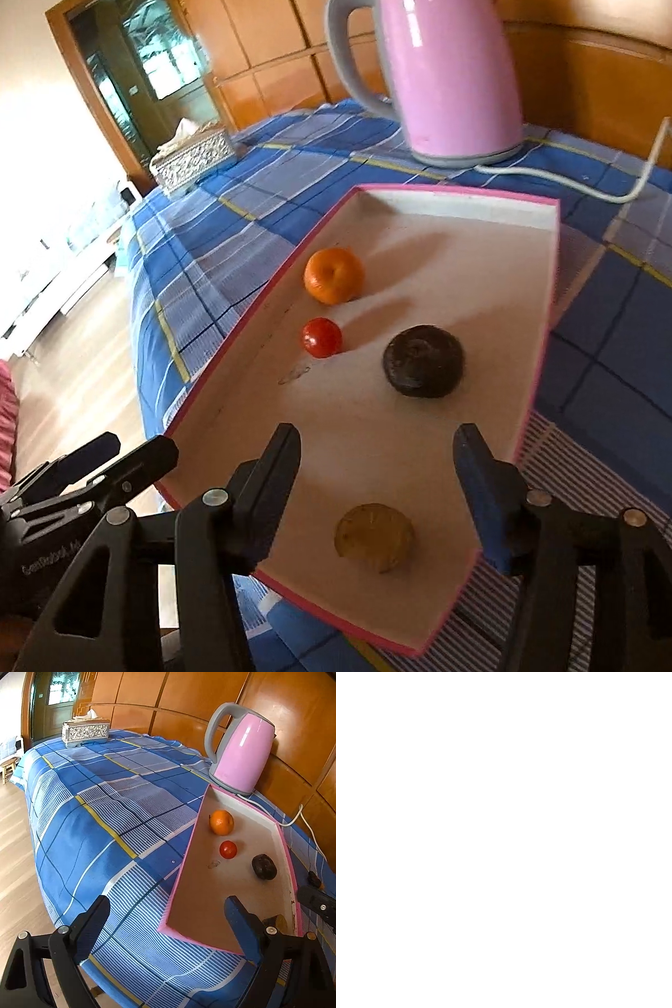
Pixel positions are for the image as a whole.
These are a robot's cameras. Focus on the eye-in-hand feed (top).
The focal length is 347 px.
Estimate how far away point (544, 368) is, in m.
0.185
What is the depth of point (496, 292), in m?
0.221
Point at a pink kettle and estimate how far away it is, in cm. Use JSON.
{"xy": [452, 50], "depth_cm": 24.1}
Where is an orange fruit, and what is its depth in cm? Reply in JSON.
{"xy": [334, 274], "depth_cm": 22.9}
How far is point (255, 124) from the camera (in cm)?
78.7
